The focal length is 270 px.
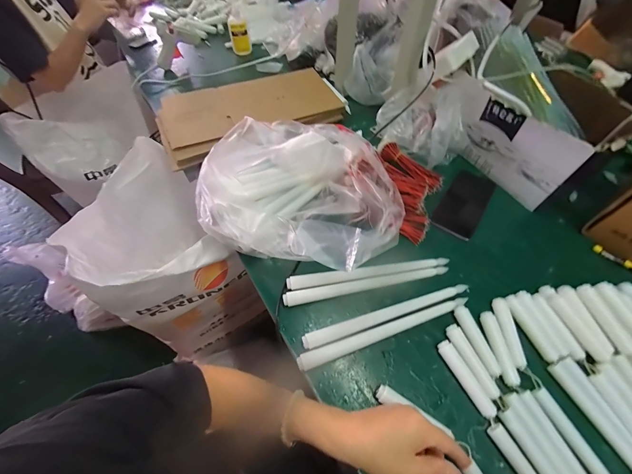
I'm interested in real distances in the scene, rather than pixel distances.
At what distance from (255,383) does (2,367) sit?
145.1cm

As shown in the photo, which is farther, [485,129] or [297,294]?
[485,129]

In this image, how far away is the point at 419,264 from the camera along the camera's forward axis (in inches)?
16.70

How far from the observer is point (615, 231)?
1.416 feet

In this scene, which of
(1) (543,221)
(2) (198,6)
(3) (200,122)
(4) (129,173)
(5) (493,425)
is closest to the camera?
(5) (493,425)

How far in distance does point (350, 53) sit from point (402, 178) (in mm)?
354

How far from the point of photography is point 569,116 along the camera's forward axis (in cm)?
50.9

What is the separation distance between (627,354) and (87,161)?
4.402 ft

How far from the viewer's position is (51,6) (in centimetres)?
82.6

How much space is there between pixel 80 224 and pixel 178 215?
0.942ft

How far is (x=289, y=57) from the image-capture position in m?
0.761

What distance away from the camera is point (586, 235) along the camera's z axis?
1.541 ft

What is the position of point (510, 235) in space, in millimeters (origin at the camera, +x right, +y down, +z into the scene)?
(336, -3, 471)

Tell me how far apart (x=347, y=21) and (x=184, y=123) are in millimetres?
424

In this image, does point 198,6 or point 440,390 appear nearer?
point 440,390

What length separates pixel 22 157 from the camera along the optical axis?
0.933 meters

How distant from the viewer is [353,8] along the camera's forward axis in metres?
0.562

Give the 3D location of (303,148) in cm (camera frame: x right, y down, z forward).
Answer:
(-2.2, -14.9, 46.0)

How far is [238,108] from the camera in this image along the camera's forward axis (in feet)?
2.166

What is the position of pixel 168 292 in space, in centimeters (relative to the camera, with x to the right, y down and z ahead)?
(-29.4, 11.0, 54.4)

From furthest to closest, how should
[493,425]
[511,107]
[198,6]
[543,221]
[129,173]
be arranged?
1. [198,6]
2. [129,173]
3. [543,221]
4. [511,107]
5. [493,425]

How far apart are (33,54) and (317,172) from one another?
1487mm

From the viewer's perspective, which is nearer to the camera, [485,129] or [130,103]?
[485,129]
